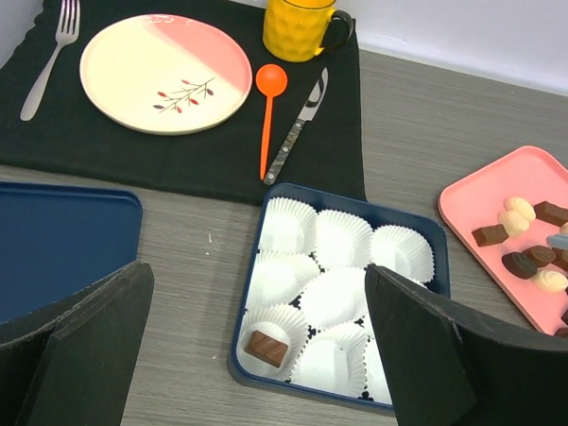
**Question:** If one sentence says the navy box lid is not left of centre and another says the navy box lid is not right of centre, which sentence is wrong, the first or the second?
**Answer:** the first

**Question:** Would the horizontal pixel coordinate of the centre be smaller than that of the navy box lid?
**Answer:** no

